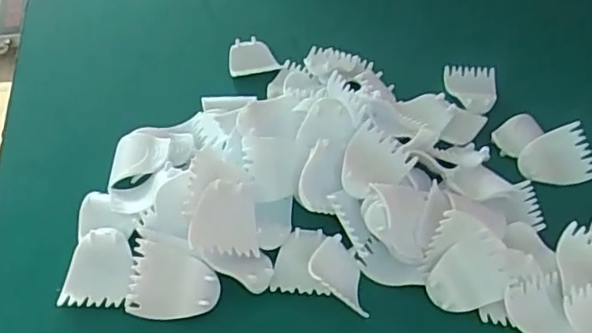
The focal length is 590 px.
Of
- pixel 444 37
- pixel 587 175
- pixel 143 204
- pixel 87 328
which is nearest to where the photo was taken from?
pixel 87 328

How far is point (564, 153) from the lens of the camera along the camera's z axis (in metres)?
0.42

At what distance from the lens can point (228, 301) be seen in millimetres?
329

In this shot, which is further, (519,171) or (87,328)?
(519,171)

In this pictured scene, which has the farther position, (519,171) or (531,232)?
(519,171)

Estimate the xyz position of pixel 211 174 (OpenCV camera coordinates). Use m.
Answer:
(-0.049, 0.005, 0.342)

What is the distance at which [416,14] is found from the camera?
922 mm

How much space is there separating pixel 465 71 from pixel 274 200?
225mm

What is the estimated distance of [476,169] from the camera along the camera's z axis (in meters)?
0.40

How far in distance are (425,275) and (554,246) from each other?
84 millimetres

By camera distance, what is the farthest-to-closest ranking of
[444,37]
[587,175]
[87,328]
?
[444,37] > [587,175] > [87,328]

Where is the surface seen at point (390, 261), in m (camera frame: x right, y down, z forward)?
(0.056, 0.056, 0.353)

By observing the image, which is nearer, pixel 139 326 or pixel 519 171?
pixel 139 326

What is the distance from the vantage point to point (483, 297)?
33.8cm

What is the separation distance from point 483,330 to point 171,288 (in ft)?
0.57

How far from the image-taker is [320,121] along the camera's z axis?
1.214ft

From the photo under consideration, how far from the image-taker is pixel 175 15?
813mm

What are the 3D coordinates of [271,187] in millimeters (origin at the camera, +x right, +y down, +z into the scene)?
(-15, 13, 362)

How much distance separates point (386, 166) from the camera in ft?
1.21

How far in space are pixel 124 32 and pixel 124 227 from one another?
0.56 meters

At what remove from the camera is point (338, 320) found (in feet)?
1.08

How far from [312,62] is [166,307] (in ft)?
0.75

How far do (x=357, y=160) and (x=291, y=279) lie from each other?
84 mm
